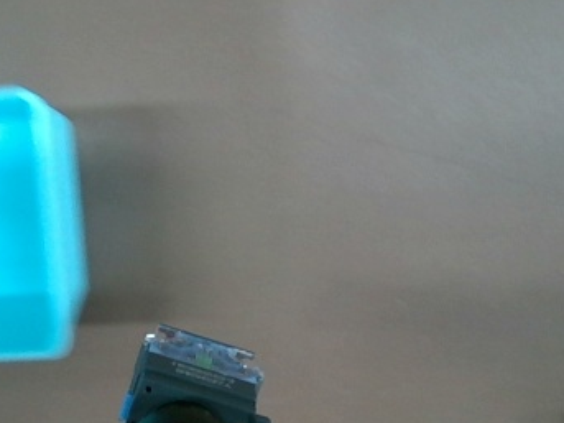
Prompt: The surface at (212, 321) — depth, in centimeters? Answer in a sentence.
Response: From the viewpoint of this photo, the surface at (212, 321) is 32.6 centimeters away.

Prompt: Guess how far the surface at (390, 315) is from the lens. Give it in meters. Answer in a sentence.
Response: The surface at (390, 315) appears at a camera distance of 0.334 meters.

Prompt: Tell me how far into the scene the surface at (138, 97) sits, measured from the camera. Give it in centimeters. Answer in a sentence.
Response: The depth of the surface at (138, 97) is 30.6 centimeters.

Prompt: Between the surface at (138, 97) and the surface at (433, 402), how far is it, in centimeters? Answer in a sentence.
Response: The surface at (433, 402) and the surface at (138, 97) are 21.9 centimeters apart.

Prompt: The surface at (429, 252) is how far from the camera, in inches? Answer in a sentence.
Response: The surface at (429, 252) sits 13.1 inches from the camera.

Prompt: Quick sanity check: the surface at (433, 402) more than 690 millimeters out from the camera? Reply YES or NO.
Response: NO

